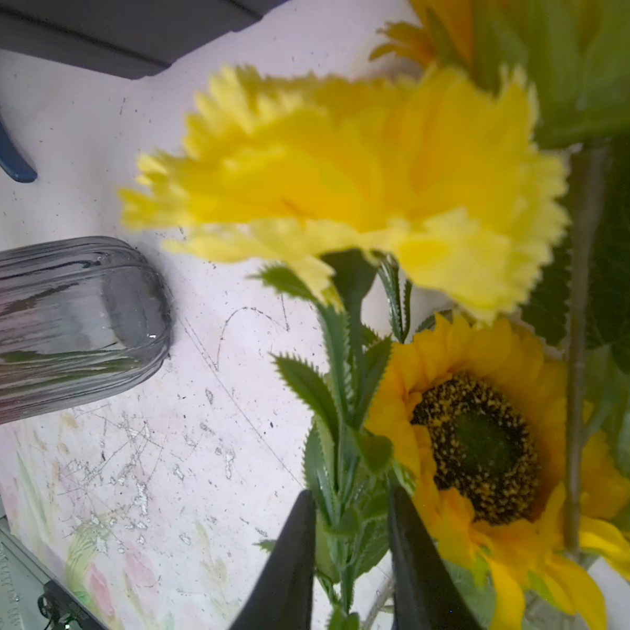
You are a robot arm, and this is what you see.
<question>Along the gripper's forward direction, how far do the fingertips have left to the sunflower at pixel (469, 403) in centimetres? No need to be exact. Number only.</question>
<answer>3</answer>
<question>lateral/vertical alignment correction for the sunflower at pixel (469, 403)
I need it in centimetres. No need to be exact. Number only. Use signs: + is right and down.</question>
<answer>4, 0</answer>
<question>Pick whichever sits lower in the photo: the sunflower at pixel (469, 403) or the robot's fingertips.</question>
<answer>the robot's fingertips</answer>
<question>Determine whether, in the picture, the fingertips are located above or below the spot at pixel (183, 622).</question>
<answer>above</answer>
